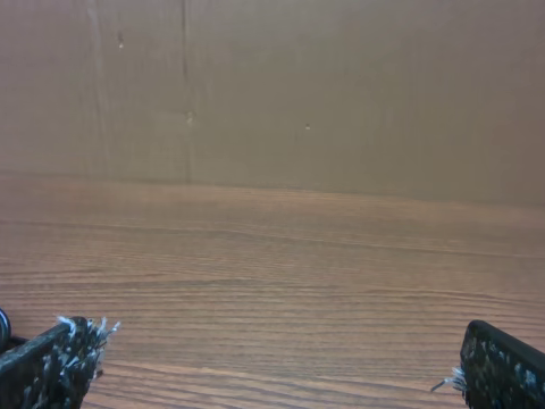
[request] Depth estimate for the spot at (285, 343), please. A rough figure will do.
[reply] 33 centimetres.
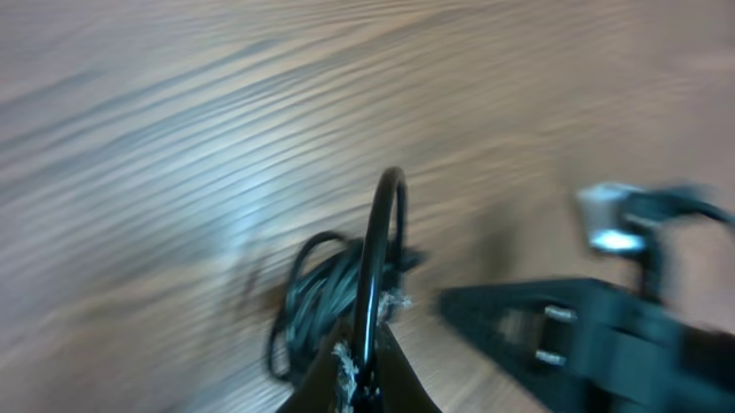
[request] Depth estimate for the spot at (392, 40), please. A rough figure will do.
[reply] 30 centimetres.
